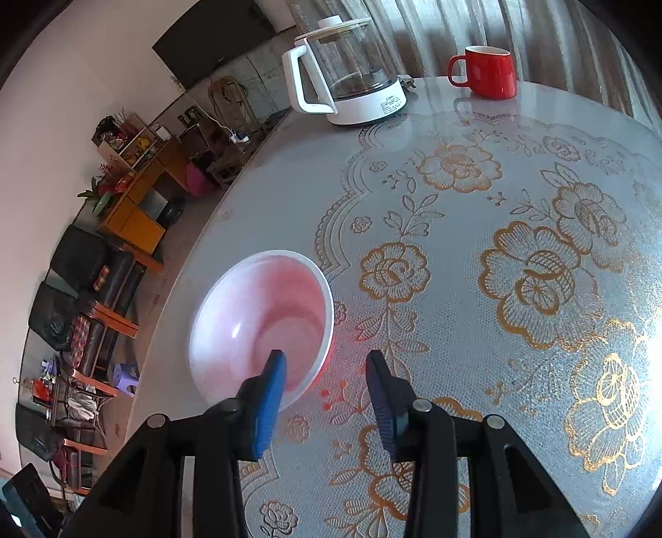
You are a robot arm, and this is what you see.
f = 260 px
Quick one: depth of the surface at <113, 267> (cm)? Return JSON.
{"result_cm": 172.8}

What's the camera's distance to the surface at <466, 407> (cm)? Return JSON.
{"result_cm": 12.8}

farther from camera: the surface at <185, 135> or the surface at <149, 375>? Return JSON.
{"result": "surface at <185, 135>"}

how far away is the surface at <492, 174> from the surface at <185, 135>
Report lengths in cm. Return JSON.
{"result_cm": 259.9}

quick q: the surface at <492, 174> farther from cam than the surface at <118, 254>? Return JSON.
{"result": false}

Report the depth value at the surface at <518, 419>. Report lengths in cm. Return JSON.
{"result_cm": 10.8}

